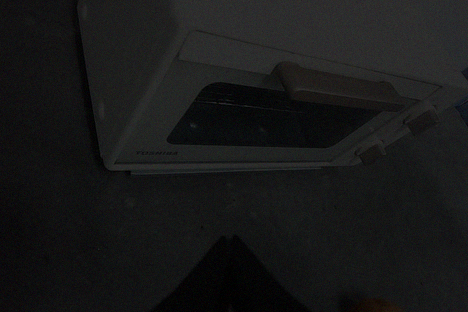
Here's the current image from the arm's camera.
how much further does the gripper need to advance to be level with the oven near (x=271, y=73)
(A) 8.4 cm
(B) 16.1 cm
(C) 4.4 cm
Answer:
B
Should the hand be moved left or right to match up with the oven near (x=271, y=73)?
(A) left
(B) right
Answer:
B
